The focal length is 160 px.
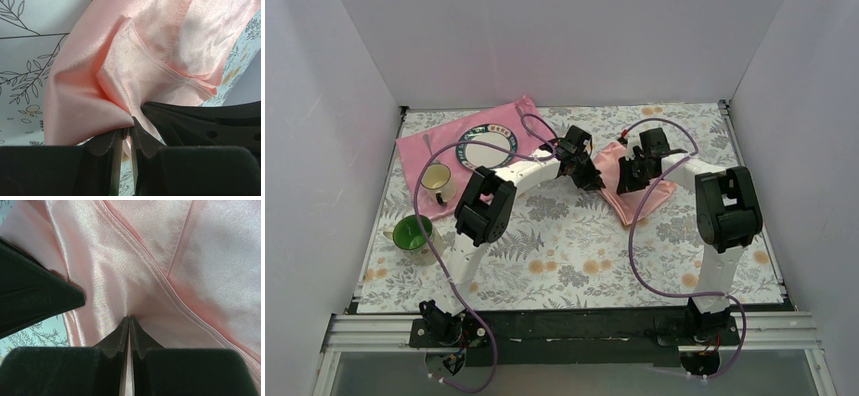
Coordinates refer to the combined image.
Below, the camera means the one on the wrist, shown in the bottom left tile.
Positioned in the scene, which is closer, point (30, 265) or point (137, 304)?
point (30, 265)

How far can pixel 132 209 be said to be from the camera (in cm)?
12.3

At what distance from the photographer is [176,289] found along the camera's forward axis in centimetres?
13.0

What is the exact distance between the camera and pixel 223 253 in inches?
4.44

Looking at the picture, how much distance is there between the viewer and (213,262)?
117 millimetres

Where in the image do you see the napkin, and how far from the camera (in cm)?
(163,261), 12.7 cm

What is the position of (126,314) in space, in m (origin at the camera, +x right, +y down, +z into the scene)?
(-0.004, 0.014, 0.148)

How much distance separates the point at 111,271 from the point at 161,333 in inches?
2.75

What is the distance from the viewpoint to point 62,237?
0.141m

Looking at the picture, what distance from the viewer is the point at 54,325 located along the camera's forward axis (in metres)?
0.196

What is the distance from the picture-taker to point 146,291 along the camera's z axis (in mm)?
136

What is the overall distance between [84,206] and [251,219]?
0.123 metres

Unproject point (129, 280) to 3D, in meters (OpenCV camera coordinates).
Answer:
(-0.001, -0.017, 0.137)

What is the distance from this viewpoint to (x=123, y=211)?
0.411ft

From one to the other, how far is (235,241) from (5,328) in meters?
0.161

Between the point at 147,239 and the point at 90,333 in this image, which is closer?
the point at 147,239

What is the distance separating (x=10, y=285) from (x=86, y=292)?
0.063 metres
